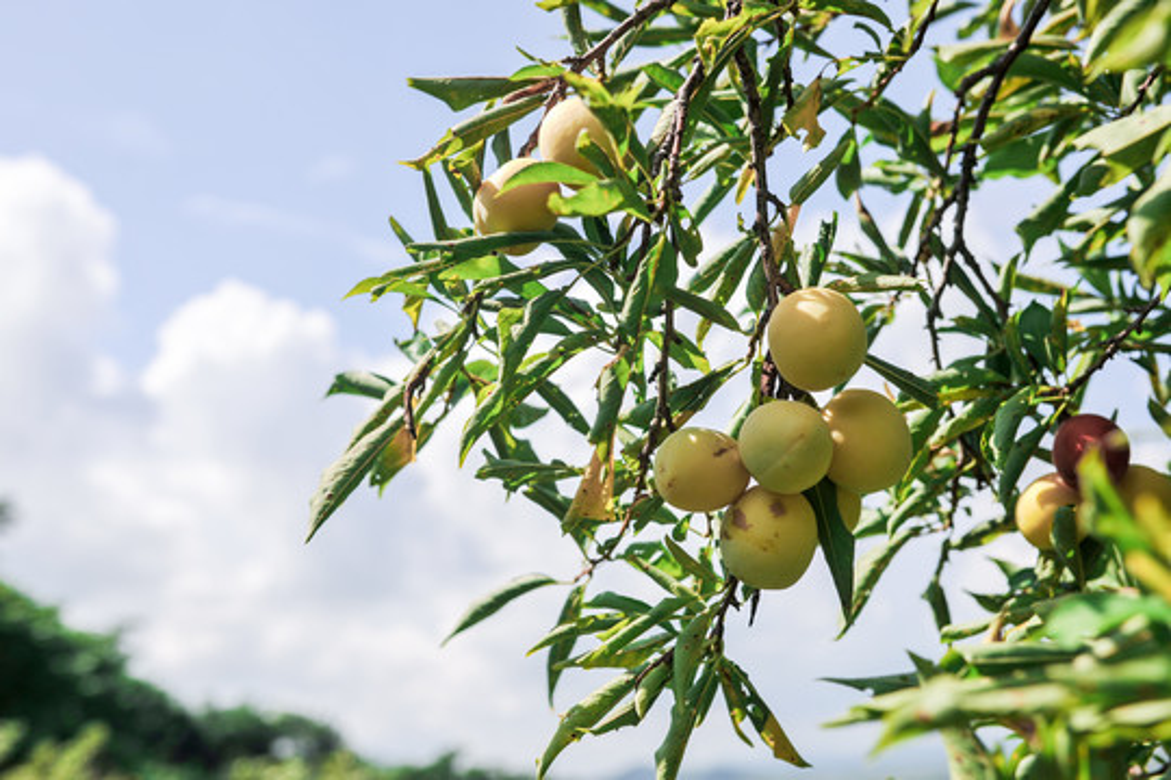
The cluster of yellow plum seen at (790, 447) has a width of 122 millimeters.
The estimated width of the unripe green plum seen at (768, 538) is 42 millimeters.
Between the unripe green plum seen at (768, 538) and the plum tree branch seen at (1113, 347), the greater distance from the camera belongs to the plum tree branch.
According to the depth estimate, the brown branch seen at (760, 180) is 737 millimeters from the camera.
